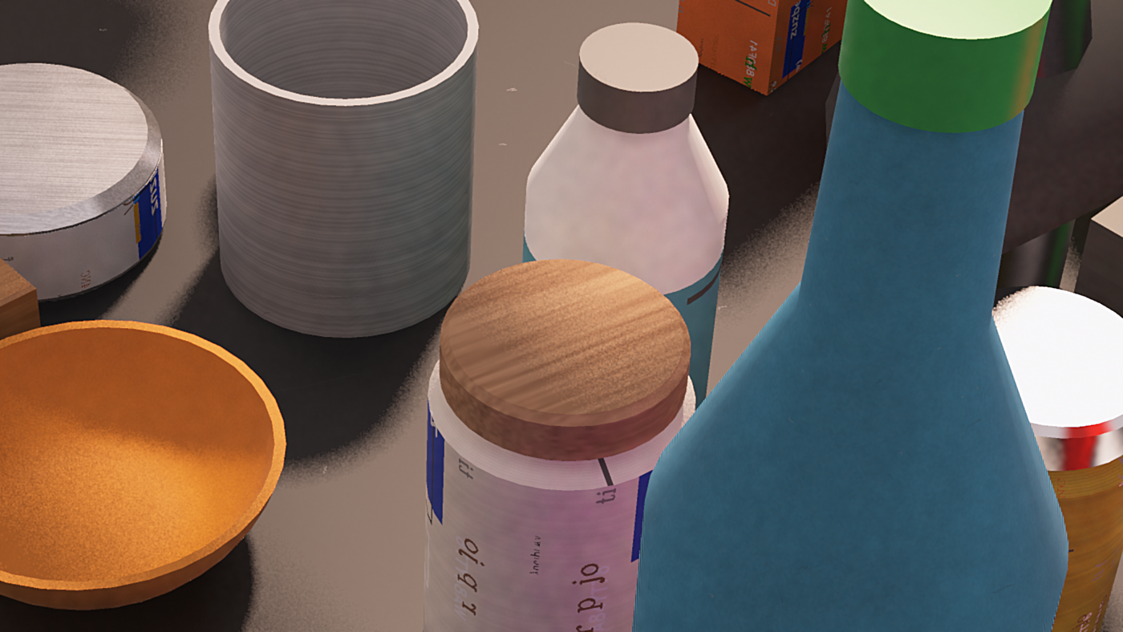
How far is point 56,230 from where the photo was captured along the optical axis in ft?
2.458

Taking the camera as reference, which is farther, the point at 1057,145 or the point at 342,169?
the point at 342,169

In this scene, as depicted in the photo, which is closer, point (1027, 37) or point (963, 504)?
point (1027, 37)

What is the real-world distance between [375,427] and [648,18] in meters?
0.232

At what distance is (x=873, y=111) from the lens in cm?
38.2

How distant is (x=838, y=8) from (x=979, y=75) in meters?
0.518

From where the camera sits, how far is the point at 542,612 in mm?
618

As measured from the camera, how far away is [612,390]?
0.588 metres

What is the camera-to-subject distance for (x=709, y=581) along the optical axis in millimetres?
433

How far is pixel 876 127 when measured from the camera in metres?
0.384

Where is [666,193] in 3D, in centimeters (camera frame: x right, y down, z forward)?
(2.7, -3.1, 64.4)

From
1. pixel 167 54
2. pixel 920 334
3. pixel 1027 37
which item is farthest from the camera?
pixel 167 54

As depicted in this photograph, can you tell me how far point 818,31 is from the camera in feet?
2.885

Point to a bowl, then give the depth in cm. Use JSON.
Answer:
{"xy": [126, 461], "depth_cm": 71.5}

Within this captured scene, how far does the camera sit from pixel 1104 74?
2.153ft

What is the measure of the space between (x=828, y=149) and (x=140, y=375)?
36.1 centimetres

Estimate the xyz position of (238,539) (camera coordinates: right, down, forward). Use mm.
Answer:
(-84, 58, 663)

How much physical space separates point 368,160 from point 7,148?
0.123 meters
